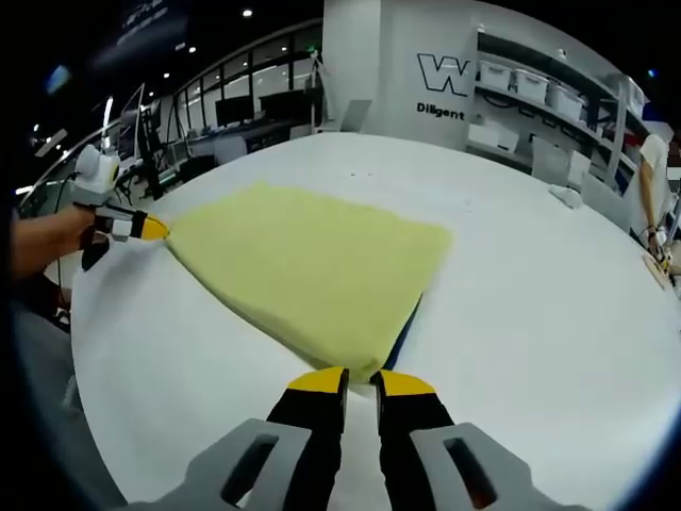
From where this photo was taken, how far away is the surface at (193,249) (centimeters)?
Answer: approximately 23.8 cm
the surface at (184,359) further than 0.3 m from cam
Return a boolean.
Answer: false
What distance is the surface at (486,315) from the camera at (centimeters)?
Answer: approximately 17.7 cm
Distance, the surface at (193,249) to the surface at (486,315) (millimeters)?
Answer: approximately 343 mm
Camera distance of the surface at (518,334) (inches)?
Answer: approximately 6.2 in
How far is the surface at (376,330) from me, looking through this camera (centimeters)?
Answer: approximately 14.7 cm
